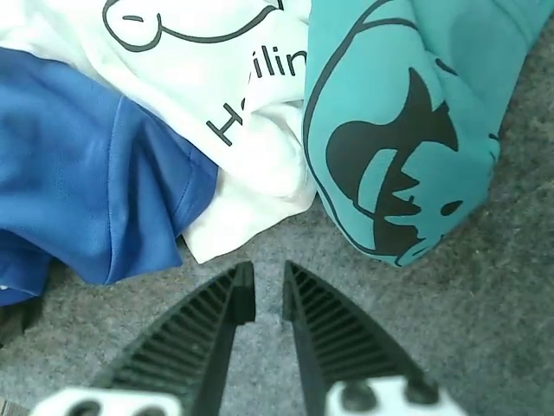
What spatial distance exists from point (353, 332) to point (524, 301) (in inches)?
7.58

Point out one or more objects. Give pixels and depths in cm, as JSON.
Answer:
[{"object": "teal shirt", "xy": [407, 130], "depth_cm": 14.7}, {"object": "blue shirt", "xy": [87, 199], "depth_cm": 19.2}, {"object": "white shirt", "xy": [235, 113], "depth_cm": 21.4}]

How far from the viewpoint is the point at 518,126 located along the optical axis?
0.22 metres

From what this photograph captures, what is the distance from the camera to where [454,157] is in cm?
14.7

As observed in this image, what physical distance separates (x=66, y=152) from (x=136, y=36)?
0.213 feet

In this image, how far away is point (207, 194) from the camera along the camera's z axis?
0.22 m

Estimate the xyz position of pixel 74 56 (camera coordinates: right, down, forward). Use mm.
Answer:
(-91, -69, 179)

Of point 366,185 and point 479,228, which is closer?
point 366,185

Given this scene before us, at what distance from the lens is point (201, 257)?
24.0 centimetres

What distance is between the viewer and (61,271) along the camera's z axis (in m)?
0.26

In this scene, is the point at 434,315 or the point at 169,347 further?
the point at 434,315

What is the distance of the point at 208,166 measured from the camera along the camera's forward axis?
0.702ft

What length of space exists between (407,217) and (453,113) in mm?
46

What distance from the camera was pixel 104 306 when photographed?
25.5 centimetres

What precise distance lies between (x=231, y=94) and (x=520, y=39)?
14.2cm

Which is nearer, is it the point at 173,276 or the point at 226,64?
the point at 226,64

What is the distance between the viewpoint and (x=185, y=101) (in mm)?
205

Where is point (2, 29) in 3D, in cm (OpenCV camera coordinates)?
(-11.3, -7.4, 16.0)
